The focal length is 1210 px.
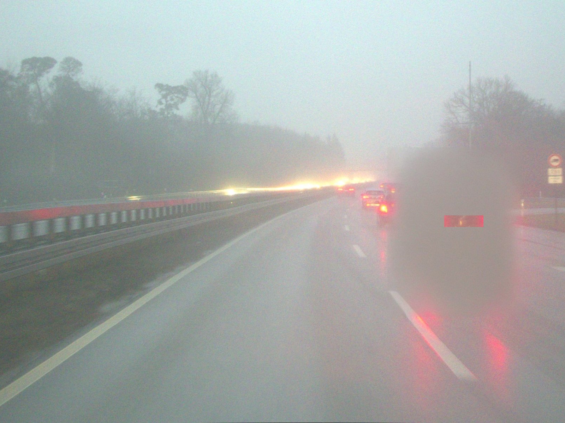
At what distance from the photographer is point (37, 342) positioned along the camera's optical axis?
12068mm

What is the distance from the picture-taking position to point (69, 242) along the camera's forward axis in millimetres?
18875

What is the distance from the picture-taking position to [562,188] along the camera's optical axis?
51995mm

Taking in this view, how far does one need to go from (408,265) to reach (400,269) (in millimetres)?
167

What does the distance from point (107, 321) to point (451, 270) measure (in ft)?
29.0

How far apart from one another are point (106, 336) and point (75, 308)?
254cm

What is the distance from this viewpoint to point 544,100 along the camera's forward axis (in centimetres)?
5197

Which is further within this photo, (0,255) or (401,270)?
(401,270)

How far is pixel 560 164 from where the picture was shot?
5197 cm

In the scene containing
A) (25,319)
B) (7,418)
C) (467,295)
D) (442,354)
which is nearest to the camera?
(7,418)

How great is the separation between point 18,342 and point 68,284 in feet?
19.1

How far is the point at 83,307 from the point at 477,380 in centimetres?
668

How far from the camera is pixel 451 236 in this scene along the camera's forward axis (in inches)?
847

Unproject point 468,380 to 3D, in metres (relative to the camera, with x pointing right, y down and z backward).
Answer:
(1.54, 1.39, -9.99)

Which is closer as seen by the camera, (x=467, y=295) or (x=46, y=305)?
(x=46, y=305)

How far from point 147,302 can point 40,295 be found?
1.42 metres

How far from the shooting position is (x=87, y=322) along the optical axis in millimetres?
13821

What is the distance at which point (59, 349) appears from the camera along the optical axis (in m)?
11.2

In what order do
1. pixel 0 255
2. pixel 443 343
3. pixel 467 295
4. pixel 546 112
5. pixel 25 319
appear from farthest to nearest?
1. pixel 546 112
2. pixel 467 295
3. pixel 0 255
4. pixel 25 319
5. pixel 443 343

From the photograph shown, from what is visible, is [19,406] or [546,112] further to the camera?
[546,112]

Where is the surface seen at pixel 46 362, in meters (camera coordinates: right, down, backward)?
(-2.10, 1.34, -10.78)

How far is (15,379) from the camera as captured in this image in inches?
385

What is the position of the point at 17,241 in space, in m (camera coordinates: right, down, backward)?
(-3.59, 0.40, -16.43)
